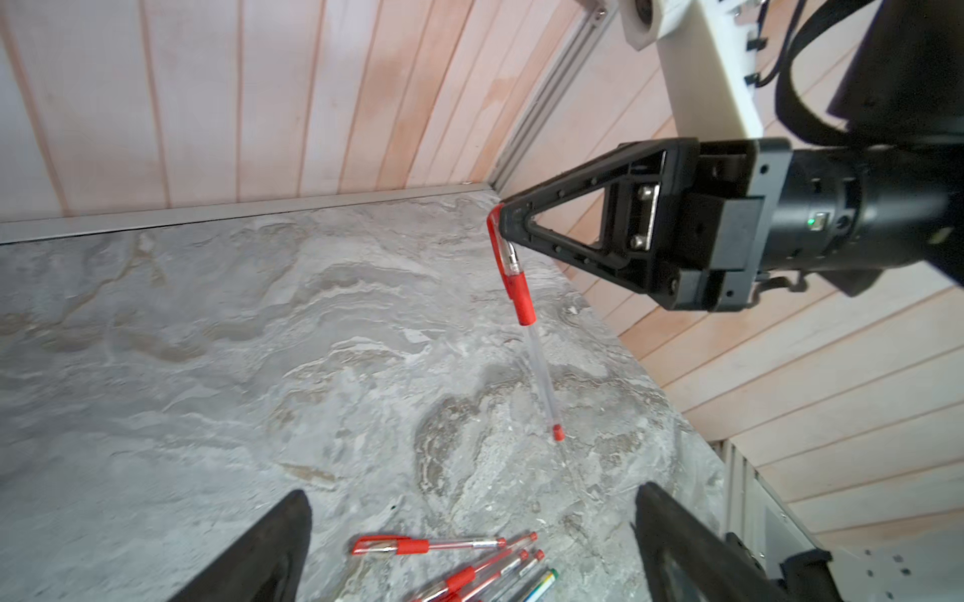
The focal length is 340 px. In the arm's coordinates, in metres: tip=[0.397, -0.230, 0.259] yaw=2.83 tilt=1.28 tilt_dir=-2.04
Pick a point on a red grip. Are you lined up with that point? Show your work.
Red grip: at (409, 546)
Where the gripper would land, going straight down: (316, 597)
Offset right in the picture ≈ 0.065 m
Offset up in the picture ≈ 0.033 m
Picture right, in the arm's axes = (cos(yaw), sin(yaw)) = (cos(2.83), sin(2.83)) = (-0.952, 0.307)
Picture up, in the arm's axes = (-sin(yaw), cos(yaw)) = (-0.307, -0.952)
Move = offset right × picture right + offset up × picture up = 0.065 × (-0.952, 0.307) + 0.033 × (-0.307, -0.952) = (-0.072, -0.011) m
Goal = tip + move = (0.397, -0.230) + (-0.072, -0.011) = (0.325, -0.241) m
Distance to move = √((-0.072)² + (-0.011)²) = 0.073 m
Lined up (within 0.02 m)? 0.073 ≥ 0.02, so no
